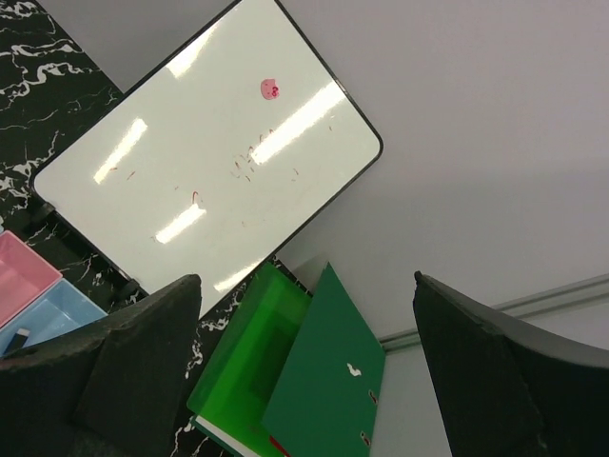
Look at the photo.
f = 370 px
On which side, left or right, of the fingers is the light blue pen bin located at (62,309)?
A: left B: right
A
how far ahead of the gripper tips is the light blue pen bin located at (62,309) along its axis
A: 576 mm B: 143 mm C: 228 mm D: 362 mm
B
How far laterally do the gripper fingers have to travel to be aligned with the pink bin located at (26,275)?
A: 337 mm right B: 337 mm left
B
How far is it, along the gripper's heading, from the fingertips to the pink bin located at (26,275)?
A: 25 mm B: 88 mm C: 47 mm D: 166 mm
D
